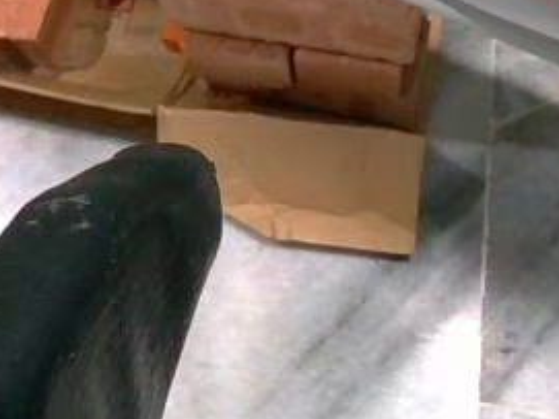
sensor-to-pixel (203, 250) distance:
100 millimetres
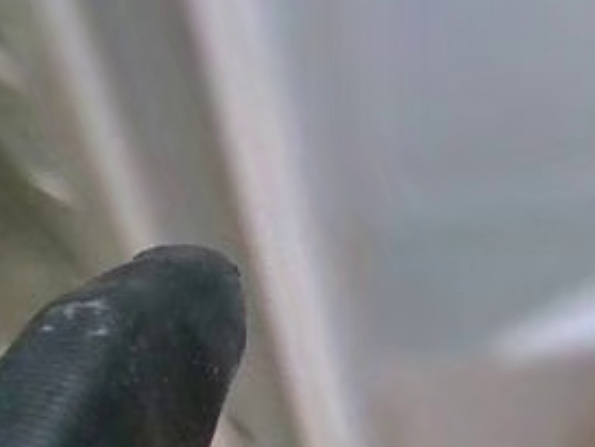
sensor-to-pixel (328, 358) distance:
266 millimetres
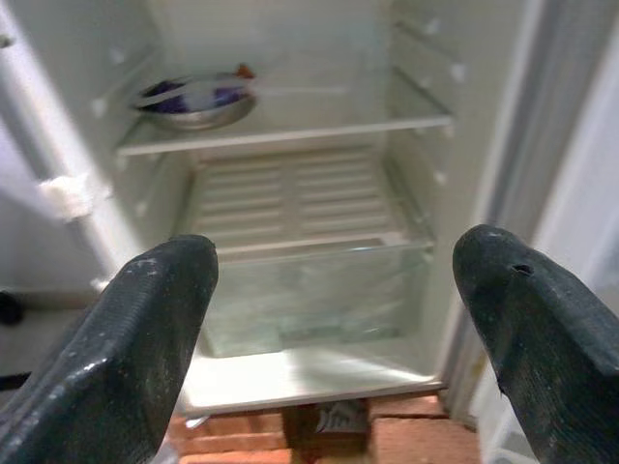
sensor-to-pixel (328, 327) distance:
663 millimetres
